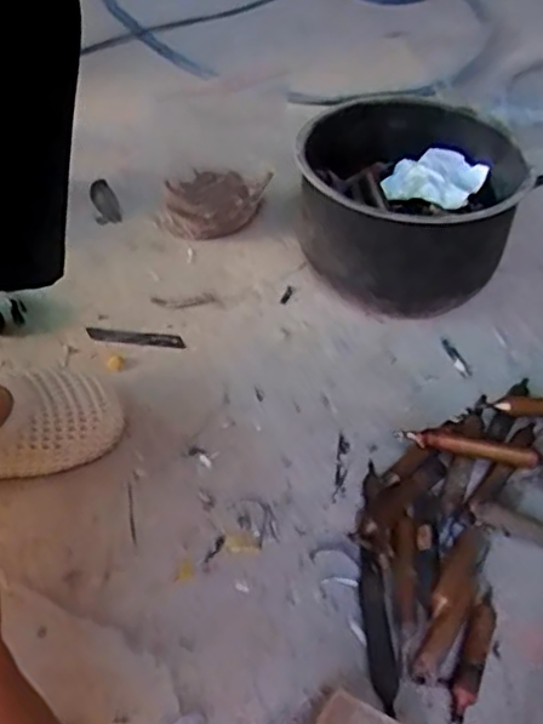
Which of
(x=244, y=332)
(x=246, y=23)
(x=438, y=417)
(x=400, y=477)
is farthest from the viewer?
(x=246, y=23)

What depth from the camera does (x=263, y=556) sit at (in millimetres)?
616

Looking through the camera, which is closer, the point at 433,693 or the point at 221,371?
the point at 433,693

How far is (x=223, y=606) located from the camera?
58.7 centimetres

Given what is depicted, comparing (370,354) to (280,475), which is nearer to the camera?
(280,475)

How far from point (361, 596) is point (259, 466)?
0.475 feet

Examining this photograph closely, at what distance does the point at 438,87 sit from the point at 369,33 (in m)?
0.219

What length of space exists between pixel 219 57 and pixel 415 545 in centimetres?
82.6

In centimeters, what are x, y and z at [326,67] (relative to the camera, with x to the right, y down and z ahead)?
(8.5, -45.5, 118.1)

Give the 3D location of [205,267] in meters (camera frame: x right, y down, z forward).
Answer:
(-0.073, -0.104, 0.834)

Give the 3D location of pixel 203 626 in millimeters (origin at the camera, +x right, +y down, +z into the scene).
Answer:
(-52, 201, 572)

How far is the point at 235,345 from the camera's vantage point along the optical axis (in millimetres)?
774

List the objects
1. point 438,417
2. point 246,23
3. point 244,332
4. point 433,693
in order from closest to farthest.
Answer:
point 433,693 < point 438,417 < point 244,332 < point 246,23

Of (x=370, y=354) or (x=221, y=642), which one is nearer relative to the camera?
(x=221, y=642)

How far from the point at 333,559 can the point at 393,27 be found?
3.070 ft

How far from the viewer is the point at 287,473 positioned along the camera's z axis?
0.670m

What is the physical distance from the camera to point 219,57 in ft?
3.749

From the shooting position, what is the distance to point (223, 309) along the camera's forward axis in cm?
80.8

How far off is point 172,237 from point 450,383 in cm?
35.5

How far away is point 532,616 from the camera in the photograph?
0.593 meters

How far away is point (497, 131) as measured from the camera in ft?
2.572

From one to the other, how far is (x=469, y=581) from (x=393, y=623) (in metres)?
0.073

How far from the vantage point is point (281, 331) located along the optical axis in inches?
30.94
